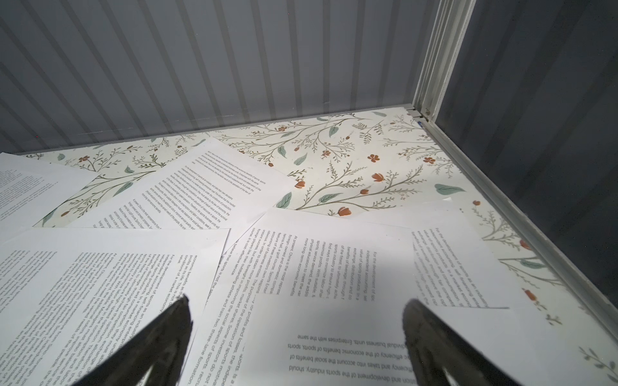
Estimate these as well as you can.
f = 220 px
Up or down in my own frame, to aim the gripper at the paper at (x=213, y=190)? down
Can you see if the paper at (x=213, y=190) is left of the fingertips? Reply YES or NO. YES
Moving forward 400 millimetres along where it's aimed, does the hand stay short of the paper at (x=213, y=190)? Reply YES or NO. NO
